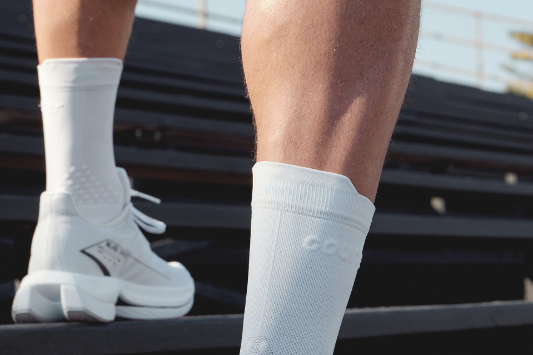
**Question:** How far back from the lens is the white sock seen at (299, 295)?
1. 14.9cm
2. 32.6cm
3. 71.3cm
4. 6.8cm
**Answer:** 3

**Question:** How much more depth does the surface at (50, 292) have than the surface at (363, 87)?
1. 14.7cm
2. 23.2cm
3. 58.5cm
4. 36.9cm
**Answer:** 2

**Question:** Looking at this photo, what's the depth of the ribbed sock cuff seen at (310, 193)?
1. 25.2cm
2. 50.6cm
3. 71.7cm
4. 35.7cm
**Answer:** 3

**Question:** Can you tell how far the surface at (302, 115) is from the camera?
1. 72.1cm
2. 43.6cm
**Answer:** 1

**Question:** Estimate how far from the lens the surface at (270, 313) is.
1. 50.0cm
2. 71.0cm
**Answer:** 2

